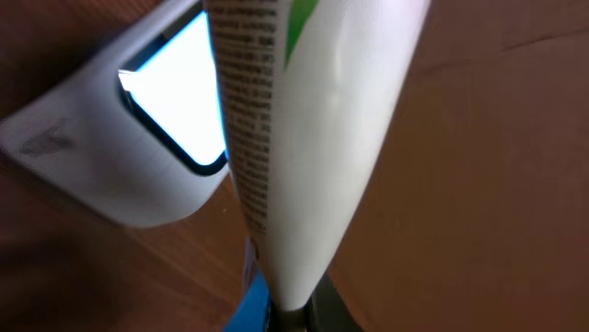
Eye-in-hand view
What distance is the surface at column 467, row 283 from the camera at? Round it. 41 centimeters.
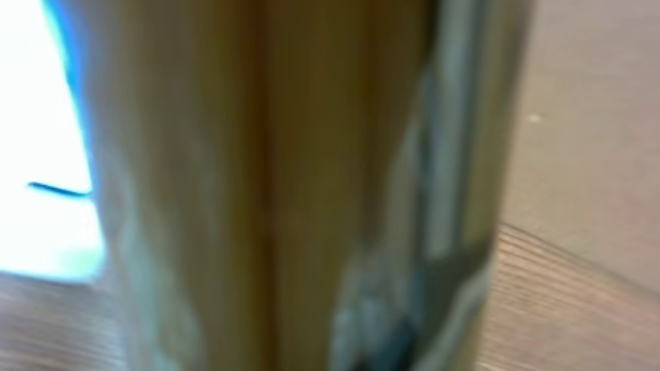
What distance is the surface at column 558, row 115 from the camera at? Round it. 34 centimeters.
